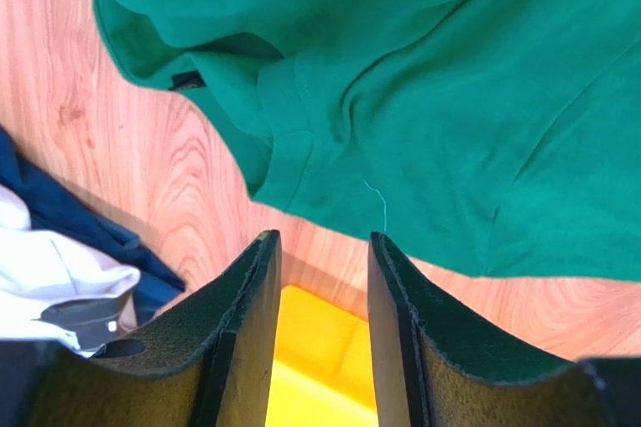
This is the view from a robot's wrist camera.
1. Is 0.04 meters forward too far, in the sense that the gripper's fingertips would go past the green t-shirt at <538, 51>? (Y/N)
N
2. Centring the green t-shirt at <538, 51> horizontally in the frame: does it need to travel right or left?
Left
